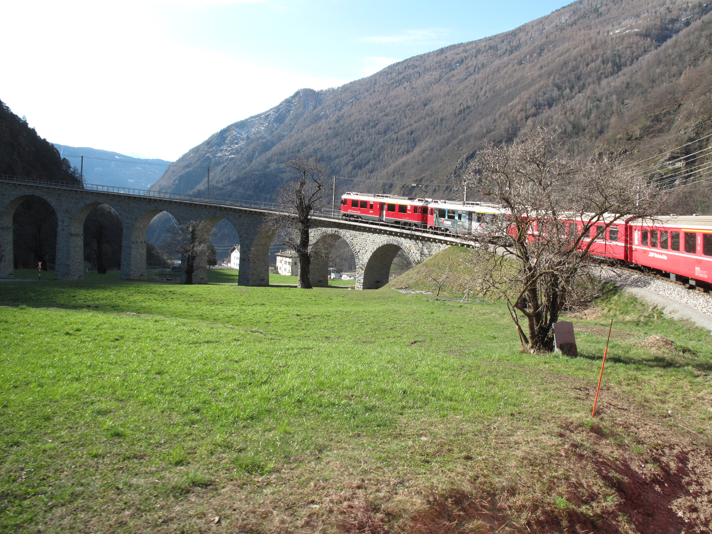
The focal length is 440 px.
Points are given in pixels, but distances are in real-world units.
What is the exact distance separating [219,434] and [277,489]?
1304mm

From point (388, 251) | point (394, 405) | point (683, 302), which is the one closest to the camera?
point (394, 405)

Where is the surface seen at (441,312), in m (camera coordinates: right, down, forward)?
(3.70, 1.95, 19.05)

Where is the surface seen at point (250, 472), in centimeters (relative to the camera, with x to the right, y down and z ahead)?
(-116, 226, 484)

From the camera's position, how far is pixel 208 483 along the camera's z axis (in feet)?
15.0

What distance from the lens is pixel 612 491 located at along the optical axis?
5.35 meters

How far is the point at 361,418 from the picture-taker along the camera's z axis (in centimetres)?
640

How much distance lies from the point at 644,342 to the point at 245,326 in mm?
11314

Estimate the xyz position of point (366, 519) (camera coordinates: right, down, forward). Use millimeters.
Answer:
(106, 2459, 4281)

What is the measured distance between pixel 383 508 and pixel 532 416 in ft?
11.3

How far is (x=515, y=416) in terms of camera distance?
6.82m

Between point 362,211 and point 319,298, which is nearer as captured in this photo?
point 319,298

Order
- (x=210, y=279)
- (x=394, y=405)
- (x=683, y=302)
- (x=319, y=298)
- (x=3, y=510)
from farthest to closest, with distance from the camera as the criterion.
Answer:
(x=210, y=279) > (x=319, y=298) > (x=683, y=302) > (x=394, y=405) > (x=3, y=510)

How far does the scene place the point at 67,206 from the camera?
47.7 metres

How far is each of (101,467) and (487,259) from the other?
8.72 meters

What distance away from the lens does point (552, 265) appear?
32.3 ft

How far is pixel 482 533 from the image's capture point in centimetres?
441

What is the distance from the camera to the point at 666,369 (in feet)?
30.9

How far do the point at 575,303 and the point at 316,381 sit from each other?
23.3ft

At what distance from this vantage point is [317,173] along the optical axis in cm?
3206

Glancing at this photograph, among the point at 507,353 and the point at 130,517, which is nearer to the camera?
the point at 130,517

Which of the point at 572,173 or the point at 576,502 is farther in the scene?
the point at 572,173

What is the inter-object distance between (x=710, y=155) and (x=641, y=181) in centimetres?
4271
